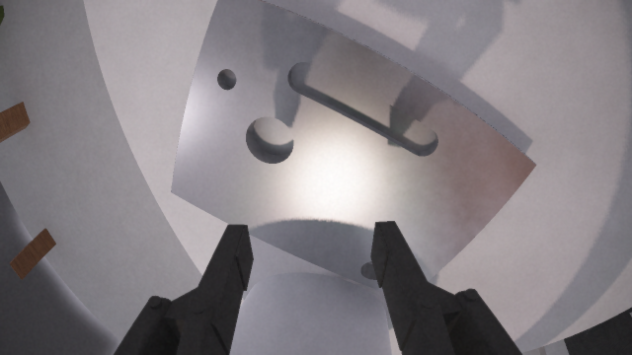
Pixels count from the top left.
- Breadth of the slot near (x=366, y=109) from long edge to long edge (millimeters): 18 mm
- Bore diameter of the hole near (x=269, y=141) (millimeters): 30 mm
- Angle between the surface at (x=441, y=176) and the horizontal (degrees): 0 deg
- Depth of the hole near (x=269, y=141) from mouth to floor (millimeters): 13 mm
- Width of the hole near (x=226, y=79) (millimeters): 13 mm
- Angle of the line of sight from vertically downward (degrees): 31 deg
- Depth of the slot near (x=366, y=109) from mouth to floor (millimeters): 7 mm
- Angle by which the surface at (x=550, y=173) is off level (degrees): 0 deg
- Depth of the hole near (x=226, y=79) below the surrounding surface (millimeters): 9 mm
